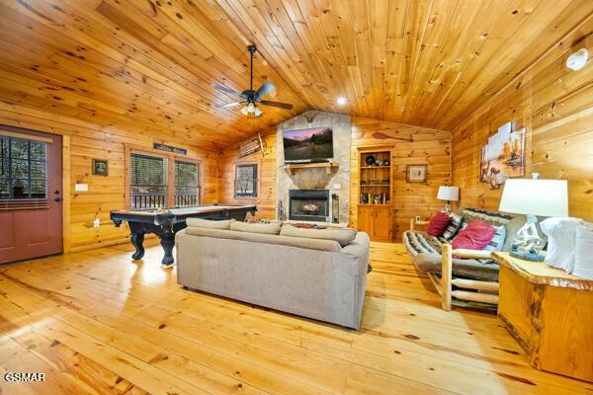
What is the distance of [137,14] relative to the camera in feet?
8.26

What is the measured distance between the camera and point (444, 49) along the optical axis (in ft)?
7.73

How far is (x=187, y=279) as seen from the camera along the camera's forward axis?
2568 millimetres

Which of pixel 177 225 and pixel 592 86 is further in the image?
pixel 177 225

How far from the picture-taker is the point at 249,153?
6910 mm

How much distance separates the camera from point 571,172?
6.23 ft

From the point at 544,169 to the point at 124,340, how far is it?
13.0ft

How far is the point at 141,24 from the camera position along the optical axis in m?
2.65

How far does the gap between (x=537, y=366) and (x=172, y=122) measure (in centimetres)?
616

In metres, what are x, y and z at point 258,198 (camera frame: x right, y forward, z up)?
(-1.13, 6.80, -0.04)

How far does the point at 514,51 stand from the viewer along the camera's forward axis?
220cm

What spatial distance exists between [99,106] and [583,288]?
6.01m

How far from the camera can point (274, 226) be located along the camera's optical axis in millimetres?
2250

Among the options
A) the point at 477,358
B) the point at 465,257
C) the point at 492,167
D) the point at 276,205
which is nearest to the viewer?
the point at 477,358

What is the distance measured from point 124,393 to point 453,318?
2.52 metres

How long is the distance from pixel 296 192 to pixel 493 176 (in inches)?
164

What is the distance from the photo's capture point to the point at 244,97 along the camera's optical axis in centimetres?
331

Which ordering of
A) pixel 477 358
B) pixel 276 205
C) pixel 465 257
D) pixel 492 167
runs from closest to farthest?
pixel 477 358 < pixel 465 257 < pixel 492 167 < pixel 276 205

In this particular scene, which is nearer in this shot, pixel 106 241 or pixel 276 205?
pixel 106 241

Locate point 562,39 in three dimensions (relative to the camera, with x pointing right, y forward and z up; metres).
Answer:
(2.31, 1.98, 1.36)

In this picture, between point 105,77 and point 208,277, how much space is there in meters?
3.30

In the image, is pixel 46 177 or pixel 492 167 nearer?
pixel 492 167

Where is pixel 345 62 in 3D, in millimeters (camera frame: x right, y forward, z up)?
(651, 3047, 1796)
